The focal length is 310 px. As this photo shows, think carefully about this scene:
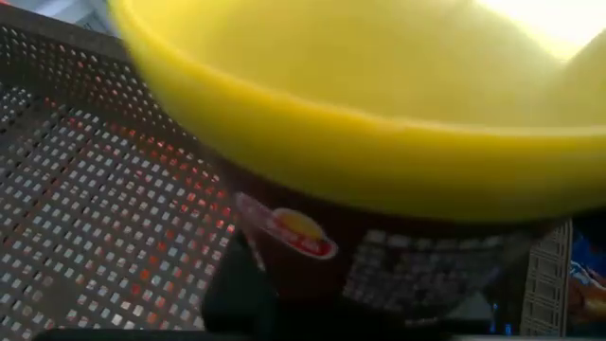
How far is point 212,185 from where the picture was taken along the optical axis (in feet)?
0.850

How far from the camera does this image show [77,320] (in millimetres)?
212

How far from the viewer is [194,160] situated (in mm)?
266

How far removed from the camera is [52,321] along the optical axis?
0.699ft
